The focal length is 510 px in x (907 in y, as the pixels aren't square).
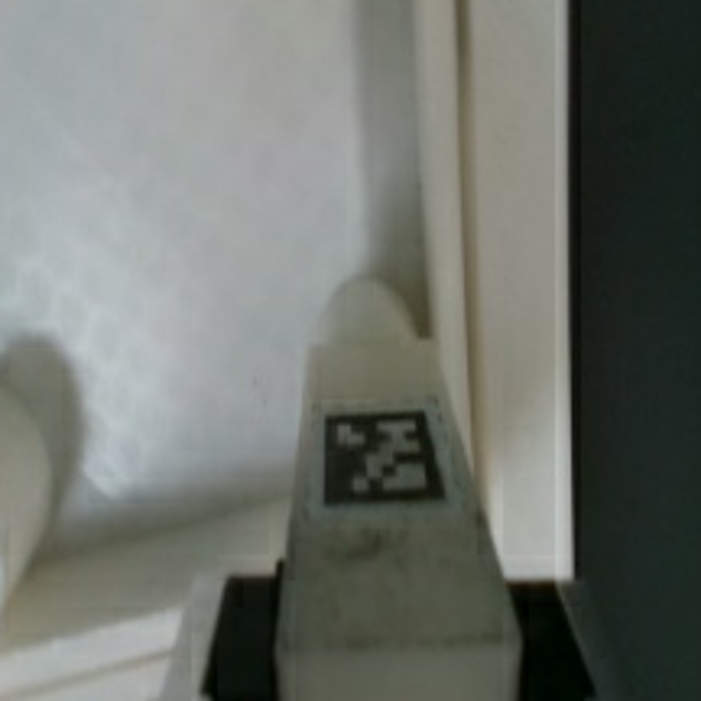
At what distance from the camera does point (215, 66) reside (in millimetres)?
133

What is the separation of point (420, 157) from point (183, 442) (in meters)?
0.083

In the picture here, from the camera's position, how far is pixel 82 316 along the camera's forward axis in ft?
0.476

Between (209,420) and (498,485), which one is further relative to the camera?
(209,420)

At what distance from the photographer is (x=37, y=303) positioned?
144 millimetres

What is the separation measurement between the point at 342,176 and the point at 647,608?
128 millimetres

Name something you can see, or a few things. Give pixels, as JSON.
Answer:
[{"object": "leg", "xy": [381, 423]}]

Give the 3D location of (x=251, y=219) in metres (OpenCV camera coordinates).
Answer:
(-0.027, -0.020, 0.141)

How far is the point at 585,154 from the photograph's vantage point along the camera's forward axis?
142 millimetres

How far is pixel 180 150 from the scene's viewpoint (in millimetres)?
137

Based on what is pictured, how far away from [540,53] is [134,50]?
99 millimetres

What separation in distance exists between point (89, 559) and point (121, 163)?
0.069 m

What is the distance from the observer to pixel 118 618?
137mm

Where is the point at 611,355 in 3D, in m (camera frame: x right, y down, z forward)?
(0.078, 0.001, 0.153)

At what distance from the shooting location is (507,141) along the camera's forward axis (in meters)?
0.113

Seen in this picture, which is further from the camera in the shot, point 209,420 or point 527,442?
point 209,420

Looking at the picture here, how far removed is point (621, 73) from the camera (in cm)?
13.8
